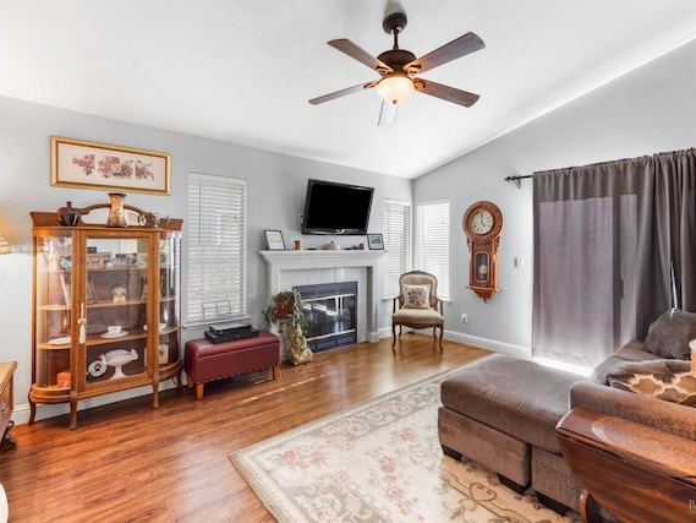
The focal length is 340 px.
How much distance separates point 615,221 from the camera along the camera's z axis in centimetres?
366

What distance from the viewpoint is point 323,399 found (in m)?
3.24

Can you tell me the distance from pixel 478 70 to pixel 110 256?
12.1ft

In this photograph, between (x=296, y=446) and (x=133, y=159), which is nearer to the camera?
(x=296, y=446)

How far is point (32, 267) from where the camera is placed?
2715mm

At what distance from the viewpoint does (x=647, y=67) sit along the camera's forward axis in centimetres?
354

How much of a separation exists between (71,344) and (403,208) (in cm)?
466

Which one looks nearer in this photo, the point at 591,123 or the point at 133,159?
the point at 133,159

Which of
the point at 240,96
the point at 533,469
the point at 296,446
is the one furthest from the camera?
the point at 240,96

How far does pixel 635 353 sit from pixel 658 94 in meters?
2.56

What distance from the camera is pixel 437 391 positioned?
3.45m

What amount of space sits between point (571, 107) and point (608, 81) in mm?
377

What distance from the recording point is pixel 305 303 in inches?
180

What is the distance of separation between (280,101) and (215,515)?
3.16 meters

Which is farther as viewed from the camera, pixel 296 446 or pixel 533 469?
pixel 296 446

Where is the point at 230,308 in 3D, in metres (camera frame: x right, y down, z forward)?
(-1.34, 0.53, 3.86)

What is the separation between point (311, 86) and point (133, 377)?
119 inches

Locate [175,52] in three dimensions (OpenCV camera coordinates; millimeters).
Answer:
(-1233, -1490, 2413)

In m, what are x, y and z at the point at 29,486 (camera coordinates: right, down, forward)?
(-1.92, 1.36, 2.02)

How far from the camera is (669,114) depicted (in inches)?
135

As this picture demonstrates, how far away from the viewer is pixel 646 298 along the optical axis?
11.3 feet

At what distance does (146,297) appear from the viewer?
3.03 metres

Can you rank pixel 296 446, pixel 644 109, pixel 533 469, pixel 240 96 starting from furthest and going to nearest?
1. pixel 644 109
2. pixel 240 96
3. pixel 296 446
4. pixel 533 469
